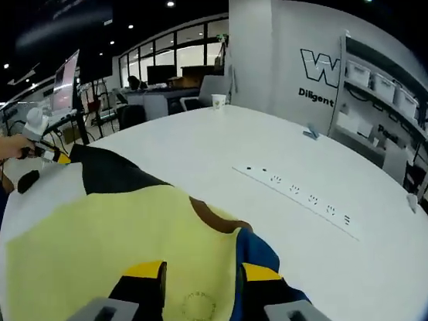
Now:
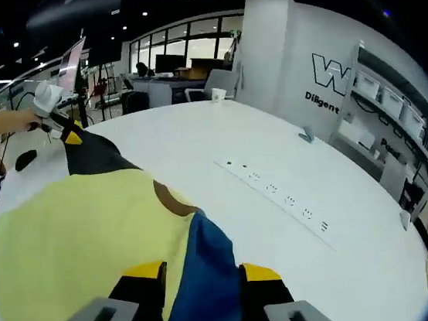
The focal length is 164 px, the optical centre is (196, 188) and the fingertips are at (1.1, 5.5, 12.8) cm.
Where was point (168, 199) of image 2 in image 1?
[209, 216]
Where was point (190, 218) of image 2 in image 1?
[236, 234]
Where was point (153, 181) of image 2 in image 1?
[189, 197]
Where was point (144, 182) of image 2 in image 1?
[178, 199]
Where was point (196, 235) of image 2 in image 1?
[243, 252]
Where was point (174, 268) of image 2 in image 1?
[227, 289]
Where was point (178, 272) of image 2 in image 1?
[232, 292]
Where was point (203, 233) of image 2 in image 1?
[249, 250]
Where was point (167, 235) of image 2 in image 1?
[212, 253]
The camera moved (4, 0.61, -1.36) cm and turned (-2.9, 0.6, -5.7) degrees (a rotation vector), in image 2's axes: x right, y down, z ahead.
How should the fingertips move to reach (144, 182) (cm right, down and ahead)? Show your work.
Match in image 1: (178, 199)
Lens distortion: too large to triangulate
Depth ≈ 26.2 cm
Right of the camera ≈ -8.8 cm
Down from the camera ≈ -1.1 cm
Offset = (right, down, depth) - fingertips = (-8.8, -1.1, 26.2) - (1.1, 5.5, 12.8) = (-9.9, -6.6, 13.4) cm
If I closed now, would that point be between the fingertips? no
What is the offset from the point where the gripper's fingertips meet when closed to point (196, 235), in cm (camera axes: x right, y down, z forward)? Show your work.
Match in image 1: (243, 252)
Lens distortion: small
Corrected for the turn = (243, 252) rotated by (2.9, -0.6, 5.7) degrees = (234, 247)
Parallax in x = 234 - 196 = 38 px
Pixels from centre = 234 - 196 = 38 px
Depth = (focal length * move right - pixels from centre * move ahead) / parallax = (164 * 4 - 38 * (-1.36)) / 38 = (656 - (-51.68)) / 38 = 707.68 / 38 = 18.6 cm
Right of the camera = (x - centre x) * depth / focal length = (196 - 196) * 18.6 / 164 = 0.0 cm
Down from the camera = (y - centre y) * depth / focal length = (235 - 188) * 18.6 / 164 = 5.3 cm
Offset = (right, down, depth) - fingertips = (0.0, 5.3, 18.6) - (1.1, 5.5, 12.8) = (-1.1, -0.2, 5.8) cm
If I closed now, would that point be between the fingertips? no
